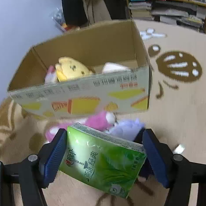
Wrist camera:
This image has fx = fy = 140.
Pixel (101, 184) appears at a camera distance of 4.1 inches.
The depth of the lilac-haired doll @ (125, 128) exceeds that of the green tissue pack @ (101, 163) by 3.1 inches.
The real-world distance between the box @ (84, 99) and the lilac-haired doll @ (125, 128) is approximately 3.1 inches.
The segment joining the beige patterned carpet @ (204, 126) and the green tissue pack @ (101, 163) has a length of 8.0 inches.
